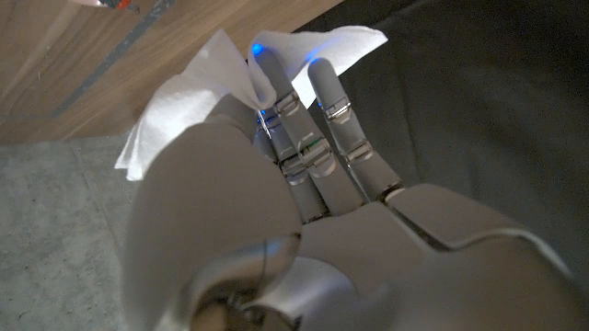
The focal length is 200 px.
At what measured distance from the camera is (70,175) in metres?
0.63

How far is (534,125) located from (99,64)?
0.72m

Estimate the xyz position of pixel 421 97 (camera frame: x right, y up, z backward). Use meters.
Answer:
(0.250, 0.130, -0.391)

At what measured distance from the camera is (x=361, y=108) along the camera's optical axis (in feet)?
1.45

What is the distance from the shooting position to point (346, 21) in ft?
1.36

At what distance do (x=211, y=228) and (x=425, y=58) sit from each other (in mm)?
467

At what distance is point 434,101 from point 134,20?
1.640 feet

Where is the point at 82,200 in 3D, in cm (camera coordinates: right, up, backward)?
(-64.3, -8.5, -63.4)

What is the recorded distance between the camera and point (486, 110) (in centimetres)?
35.4

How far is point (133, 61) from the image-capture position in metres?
0.37

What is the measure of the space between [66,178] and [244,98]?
2.769ft

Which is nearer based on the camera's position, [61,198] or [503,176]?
[503,176]

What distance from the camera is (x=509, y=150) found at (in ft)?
1.16

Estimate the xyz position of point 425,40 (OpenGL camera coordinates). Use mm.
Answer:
(243, 215, -367)

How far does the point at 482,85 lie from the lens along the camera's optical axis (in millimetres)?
349

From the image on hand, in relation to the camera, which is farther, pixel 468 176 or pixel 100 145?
pixel 100 145

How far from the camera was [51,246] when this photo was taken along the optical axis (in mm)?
568

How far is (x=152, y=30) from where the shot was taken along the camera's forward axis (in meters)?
0.31

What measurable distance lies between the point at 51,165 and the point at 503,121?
109.7cm

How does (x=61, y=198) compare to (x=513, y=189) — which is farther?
(x=61, y=198)

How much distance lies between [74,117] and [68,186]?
24.2 cm
